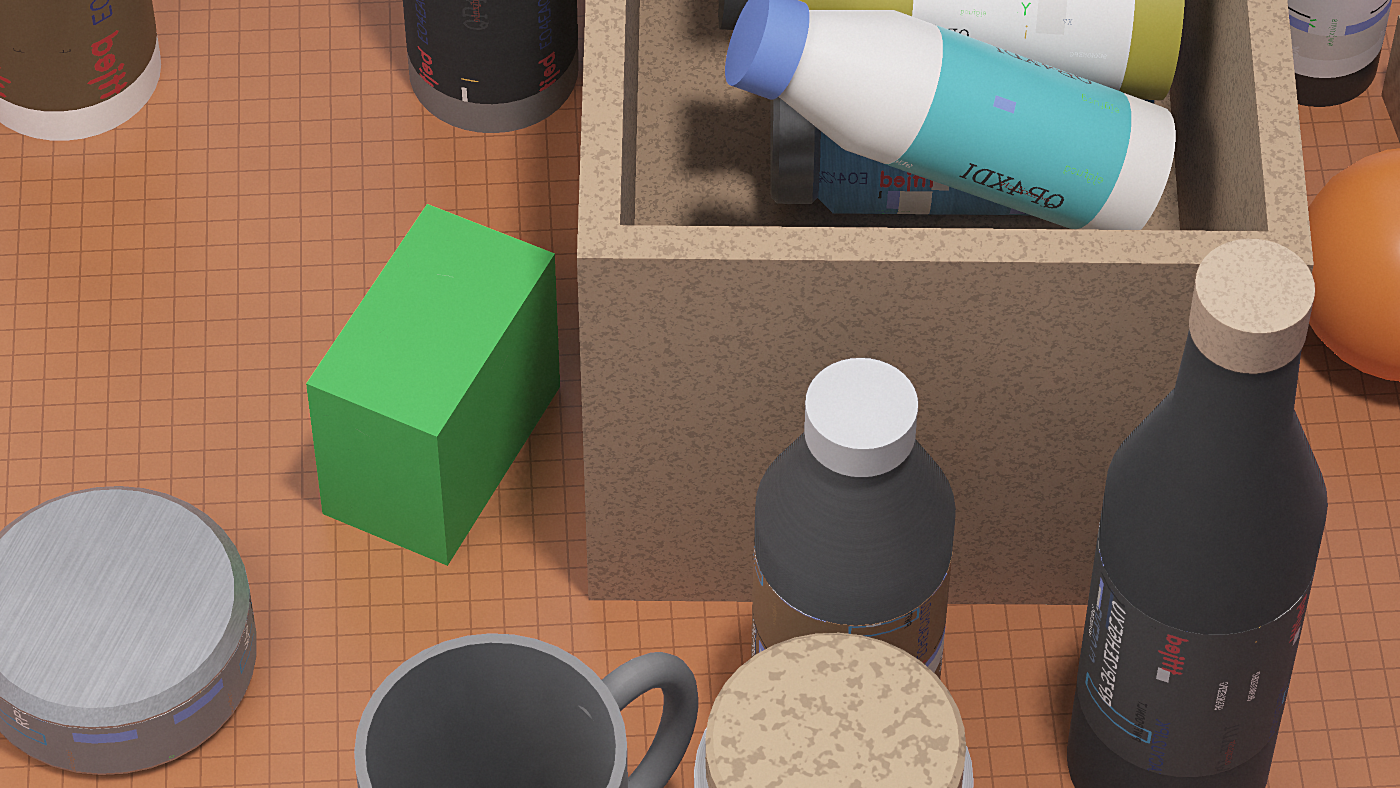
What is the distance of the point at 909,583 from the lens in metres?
1.126

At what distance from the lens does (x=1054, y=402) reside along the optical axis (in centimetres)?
117.1

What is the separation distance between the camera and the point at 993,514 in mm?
1217

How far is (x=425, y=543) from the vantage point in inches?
49.58

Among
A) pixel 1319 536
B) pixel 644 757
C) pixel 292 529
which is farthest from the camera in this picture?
pixel 292 529

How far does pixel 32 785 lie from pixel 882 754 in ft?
0.909

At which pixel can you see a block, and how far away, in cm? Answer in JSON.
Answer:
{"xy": [435, 383], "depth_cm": 122.0}

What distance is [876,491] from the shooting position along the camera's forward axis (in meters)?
1.107

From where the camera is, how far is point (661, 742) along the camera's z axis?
117.7 cm

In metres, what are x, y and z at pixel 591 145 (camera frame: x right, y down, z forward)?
(-0.030, -0.069, 1.142)

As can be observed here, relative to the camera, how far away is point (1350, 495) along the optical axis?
4.201 ft

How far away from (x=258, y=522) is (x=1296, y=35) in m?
0.374

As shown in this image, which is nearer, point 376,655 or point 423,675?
point 423,675

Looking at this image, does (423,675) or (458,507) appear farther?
(458,507)

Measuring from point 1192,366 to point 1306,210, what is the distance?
0.095 meters

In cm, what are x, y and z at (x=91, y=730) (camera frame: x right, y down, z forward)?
(-17.6, 9.8, 119.5)

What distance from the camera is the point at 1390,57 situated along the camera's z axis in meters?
1.359

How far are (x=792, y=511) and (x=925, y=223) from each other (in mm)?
241
